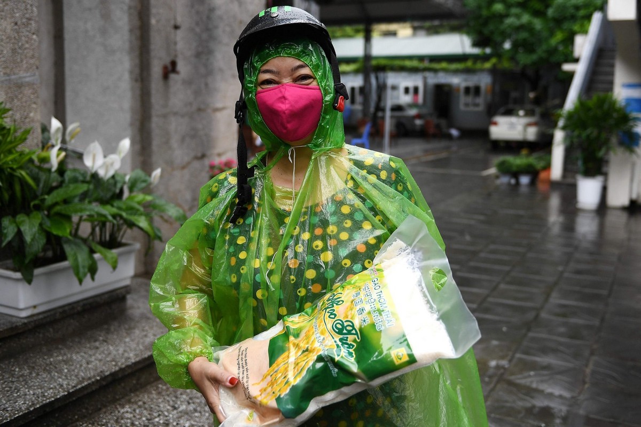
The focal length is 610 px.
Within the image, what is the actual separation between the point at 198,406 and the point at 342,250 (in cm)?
188

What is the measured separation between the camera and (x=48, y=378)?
9.48ft

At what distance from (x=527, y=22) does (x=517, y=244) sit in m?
14.5

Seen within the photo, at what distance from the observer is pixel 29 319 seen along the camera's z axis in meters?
3.18

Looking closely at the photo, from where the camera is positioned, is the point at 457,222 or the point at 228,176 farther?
the point at 457,222

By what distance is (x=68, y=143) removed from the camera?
12.6 ft

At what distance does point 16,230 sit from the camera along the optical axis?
3.03 meters

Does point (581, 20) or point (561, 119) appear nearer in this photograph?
point (561, 119)

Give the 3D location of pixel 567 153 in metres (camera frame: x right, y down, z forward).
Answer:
(5.81, -1.42, 14.45)

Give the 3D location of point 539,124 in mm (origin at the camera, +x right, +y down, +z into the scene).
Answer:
(7438, -3035, 20781)

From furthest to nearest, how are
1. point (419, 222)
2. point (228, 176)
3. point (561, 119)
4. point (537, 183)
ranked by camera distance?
point (537, 183) > point (561, 119) > point (228, 176) > point (419, 222)

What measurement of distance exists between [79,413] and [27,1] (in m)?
2.22

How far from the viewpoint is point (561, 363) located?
410 centimetres

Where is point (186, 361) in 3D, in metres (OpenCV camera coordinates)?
(-0.33, 0.37, 1.53)

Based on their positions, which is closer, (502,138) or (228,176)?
(228,176)

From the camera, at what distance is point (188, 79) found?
4.85m

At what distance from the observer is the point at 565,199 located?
1088cm

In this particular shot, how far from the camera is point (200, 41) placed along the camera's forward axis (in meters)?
4.89

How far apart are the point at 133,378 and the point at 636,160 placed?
9554mm

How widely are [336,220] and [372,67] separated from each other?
28.7m

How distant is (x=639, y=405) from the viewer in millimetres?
3520

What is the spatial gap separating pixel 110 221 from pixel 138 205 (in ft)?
1.00

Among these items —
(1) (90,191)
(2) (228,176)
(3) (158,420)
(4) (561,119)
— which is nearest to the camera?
(2) (228,176)
